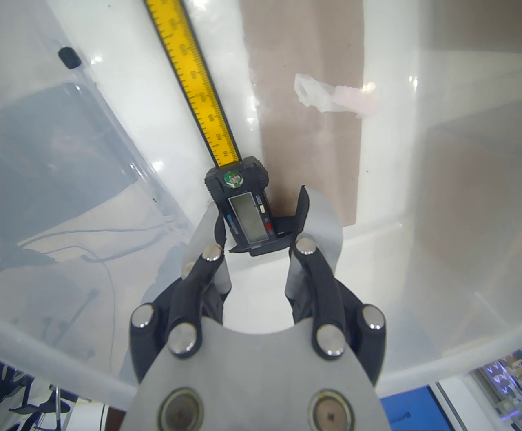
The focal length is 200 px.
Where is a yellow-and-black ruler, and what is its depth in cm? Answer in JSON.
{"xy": [173, 26], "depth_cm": 7.7}
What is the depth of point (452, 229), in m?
0.120
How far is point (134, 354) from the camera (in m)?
0.058
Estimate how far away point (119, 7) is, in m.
0.076
